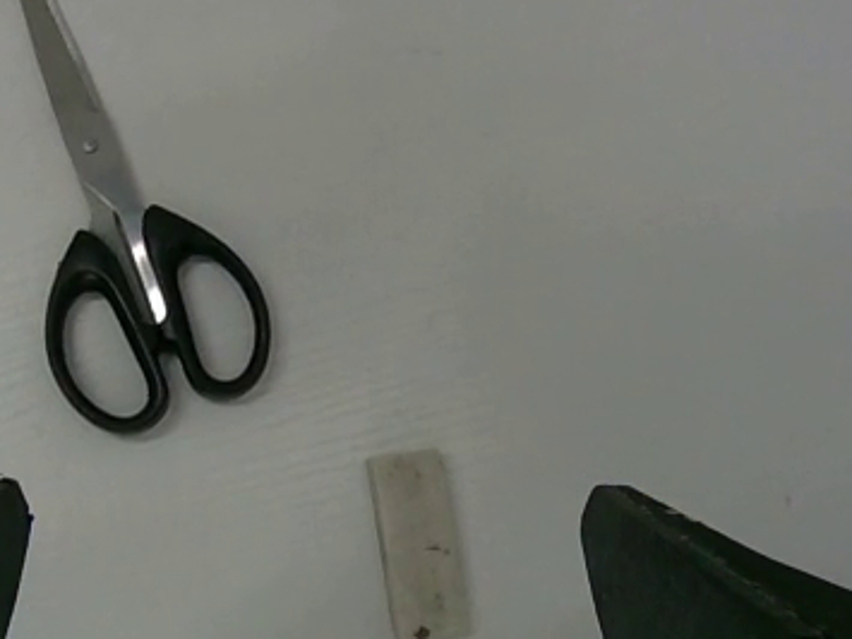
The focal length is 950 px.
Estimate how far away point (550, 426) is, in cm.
28.6
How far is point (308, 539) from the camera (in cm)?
27.3
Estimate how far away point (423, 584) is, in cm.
26.6
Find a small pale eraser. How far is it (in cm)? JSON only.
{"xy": [411, 491], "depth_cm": 26.9}
